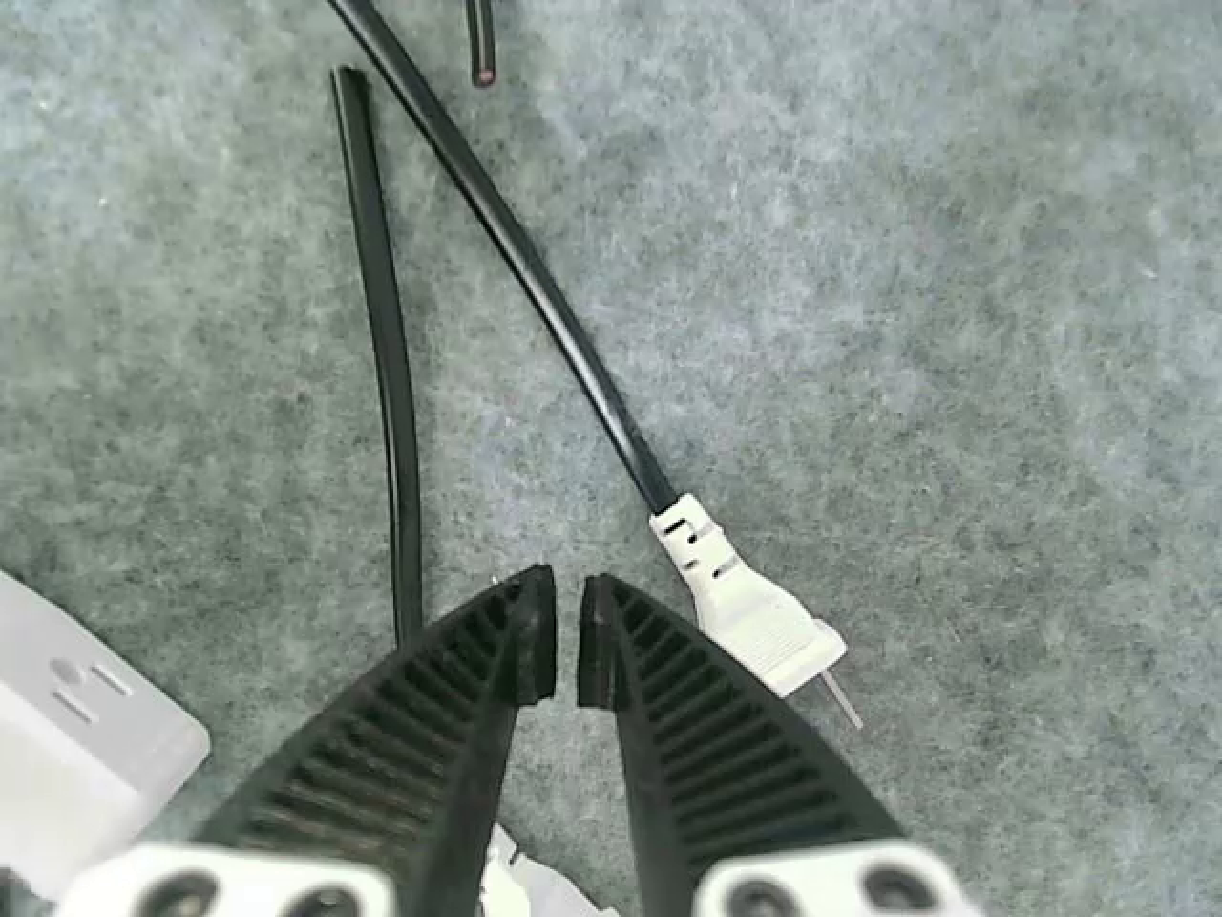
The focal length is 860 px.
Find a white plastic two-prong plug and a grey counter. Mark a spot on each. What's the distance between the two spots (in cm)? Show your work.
White plastic two-prong plug: at (749, 612), depth ≈ 15.4 cm
Grey counter: at (955, 287), depth ≈ 16.3 cm
Gap across the image ≈ 7.1 cm
Depth gap = 16.3 − 15.4 = 0.9 cm
Total distance = √(gap across the image² + depth gap²) = √(7.1² + 0.9²) = 7.2 cm
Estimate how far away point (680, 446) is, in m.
0.159
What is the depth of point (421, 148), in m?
0.147
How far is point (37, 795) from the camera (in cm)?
12.6
